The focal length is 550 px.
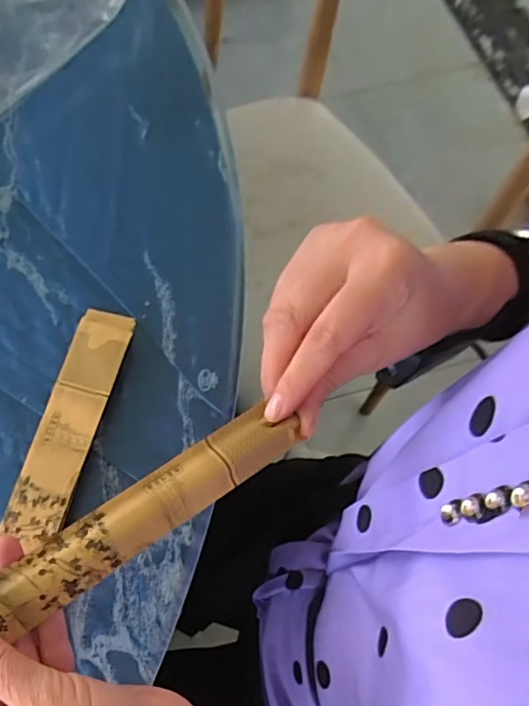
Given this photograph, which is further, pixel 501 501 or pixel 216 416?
pixel 216 416

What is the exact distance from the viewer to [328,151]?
3.016 ft

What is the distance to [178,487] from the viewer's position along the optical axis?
0.243 m

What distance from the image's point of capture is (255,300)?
75.1cm

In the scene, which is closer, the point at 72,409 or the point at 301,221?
the point at 72,409

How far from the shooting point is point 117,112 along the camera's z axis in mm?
464

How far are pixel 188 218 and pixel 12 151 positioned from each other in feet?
0.451

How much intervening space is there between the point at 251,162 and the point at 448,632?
0.762m

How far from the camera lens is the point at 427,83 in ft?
5.585

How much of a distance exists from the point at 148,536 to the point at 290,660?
0.213 metres

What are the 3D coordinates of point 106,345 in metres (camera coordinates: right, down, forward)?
(-0.097, -0.002, 0.336)

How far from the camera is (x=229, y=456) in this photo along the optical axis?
0.856 feet

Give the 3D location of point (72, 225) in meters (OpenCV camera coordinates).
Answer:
(-0.135, -0.081, 0.402)

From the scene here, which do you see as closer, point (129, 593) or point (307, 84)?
point (129, 593)

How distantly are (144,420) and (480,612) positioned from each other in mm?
206

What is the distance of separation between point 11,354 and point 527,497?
28.9 cm

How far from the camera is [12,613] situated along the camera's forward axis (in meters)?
0.192

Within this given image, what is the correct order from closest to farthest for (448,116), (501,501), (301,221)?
(501,501), (301,221), (448,116)

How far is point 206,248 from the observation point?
0.408m

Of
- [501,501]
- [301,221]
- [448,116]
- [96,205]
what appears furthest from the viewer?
[448,116]

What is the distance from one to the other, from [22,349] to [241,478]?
0.178m

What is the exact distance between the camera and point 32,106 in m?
0.449

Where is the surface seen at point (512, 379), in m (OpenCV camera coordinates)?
(0.098, 0.017, 0.258)
